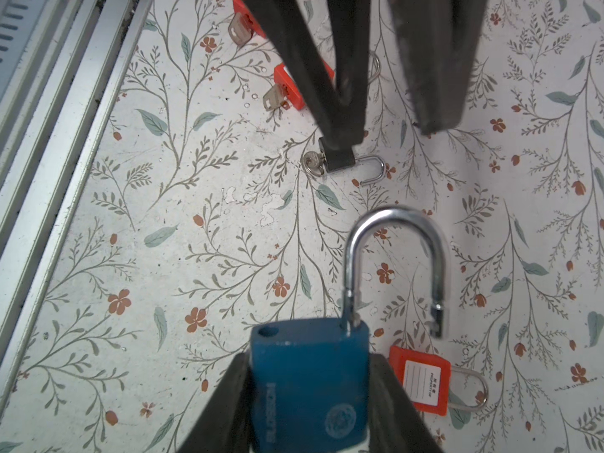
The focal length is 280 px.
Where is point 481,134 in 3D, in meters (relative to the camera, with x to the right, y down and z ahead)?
(0.190, -0.091, 0.288)

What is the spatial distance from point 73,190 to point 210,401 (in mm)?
256

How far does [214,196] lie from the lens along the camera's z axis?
25.8cm

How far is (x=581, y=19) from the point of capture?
12.63 inches

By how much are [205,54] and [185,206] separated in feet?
0.474

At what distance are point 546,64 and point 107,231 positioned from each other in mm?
488

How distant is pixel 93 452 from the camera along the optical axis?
0.746ft

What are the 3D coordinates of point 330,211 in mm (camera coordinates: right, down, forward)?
(27, -14, 265)

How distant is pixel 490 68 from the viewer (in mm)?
300

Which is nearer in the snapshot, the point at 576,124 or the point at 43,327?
the point at 43,327

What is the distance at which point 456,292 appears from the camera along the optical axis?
0.868ft

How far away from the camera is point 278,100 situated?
10.46 inches

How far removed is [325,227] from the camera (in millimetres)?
262

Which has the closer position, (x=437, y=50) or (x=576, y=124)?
(x=437, y=50)

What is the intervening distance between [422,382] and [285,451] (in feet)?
0.603

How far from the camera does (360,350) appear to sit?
9.0cm

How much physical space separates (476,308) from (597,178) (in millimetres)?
200

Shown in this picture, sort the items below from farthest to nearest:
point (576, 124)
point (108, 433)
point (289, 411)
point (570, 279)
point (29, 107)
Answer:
point (576, 124)
point (570, 279)
point (29, 107)
point (108, 433)
point (289, 411)

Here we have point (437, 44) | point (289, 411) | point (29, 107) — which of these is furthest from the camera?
point (29, 107)

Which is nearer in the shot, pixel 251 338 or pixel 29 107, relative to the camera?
pixel 251 338

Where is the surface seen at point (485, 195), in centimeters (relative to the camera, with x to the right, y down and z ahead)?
(18.6, -3.0, 28.0)

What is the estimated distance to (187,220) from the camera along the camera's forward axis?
254 millimetres

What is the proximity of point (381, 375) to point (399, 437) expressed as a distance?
0.67 inches
